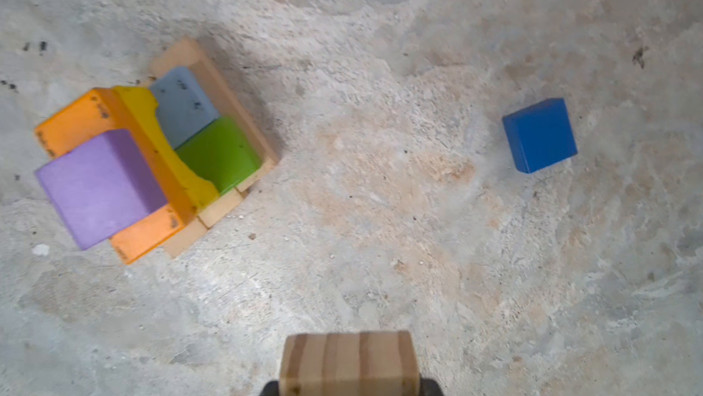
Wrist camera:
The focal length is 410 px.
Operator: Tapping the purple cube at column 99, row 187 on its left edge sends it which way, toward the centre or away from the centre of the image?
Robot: toward the centre
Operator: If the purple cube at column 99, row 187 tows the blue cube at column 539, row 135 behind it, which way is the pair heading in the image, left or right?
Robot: left
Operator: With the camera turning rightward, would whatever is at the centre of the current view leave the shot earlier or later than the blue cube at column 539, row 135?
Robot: earlier
